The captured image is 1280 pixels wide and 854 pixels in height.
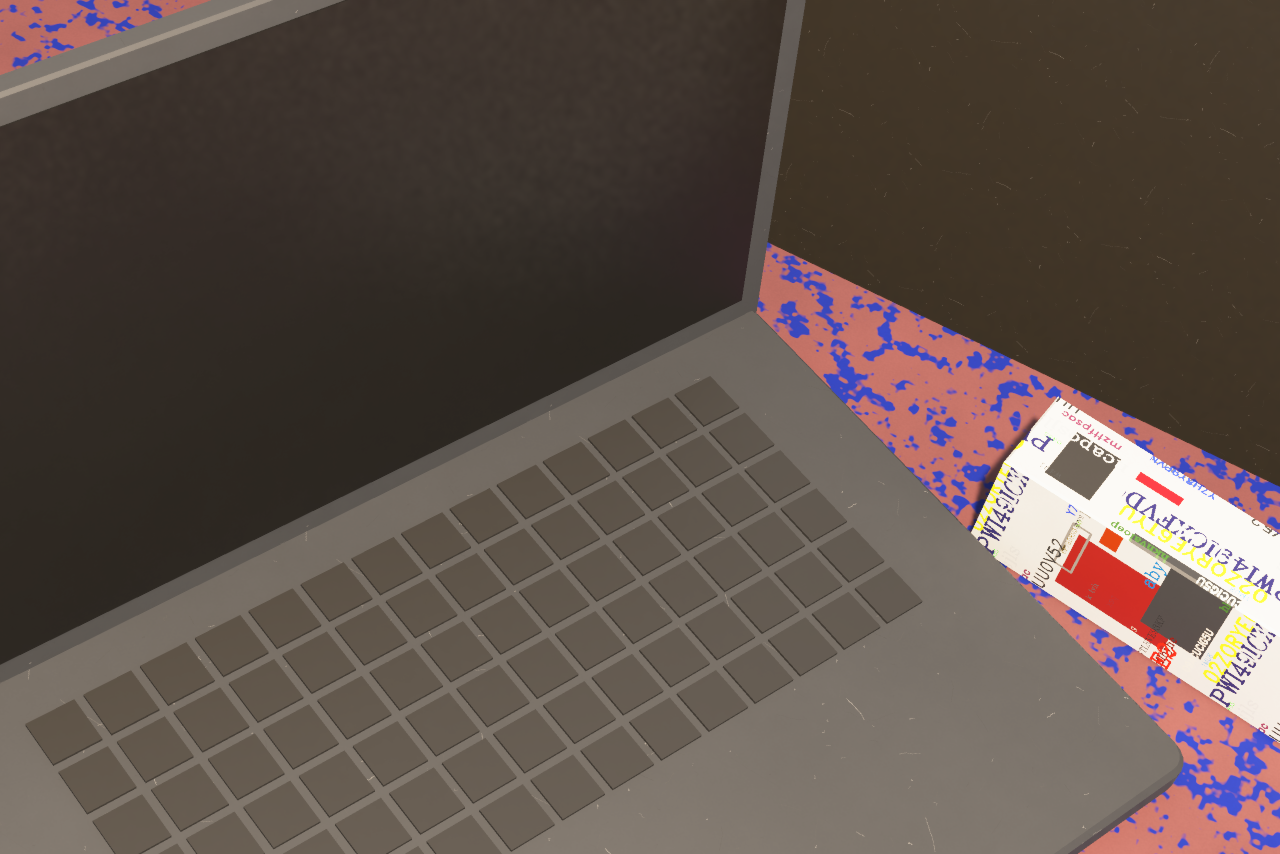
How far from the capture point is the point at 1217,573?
2.489 feet

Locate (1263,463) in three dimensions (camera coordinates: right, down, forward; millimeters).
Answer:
(317, 19, 1204)

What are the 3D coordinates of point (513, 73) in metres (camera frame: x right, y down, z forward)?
(-0.036, -0.102, 0.681)

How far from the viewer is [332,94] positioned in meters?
0.638

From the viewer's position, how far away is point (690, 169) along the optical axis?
0.766 meters

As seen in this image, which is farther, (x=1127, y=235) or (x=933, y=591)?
(x=1127, y=235)

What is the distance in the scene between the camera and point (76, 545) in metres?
0.681

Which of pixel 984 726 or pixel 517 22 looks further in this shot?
pixel 984 726

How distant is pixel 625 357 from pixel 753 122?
0.305 feet

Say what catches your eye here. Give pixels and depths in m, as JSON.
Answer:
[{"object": "laptop", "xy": [477, 468], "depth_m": 0.777}]

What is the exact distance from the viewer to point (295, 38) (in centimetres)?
61.7

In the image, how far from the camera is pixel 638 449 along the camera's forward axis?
79.2 centimetres

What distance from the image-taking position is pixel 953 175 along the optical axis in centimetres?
117.0

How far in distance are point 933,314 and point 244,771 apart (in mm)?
631

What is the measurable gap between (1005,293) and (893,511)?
43.4 cm

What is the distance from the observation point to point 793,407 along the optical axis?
2.681 feet

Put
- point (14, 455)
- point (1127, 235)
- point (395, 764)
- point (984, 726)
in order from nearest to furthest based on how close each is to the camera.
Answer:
point (14, 455) → point (395, 764) → point (984, 726) → point (1127, 235)

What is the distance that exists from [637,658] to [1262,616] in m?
0.199
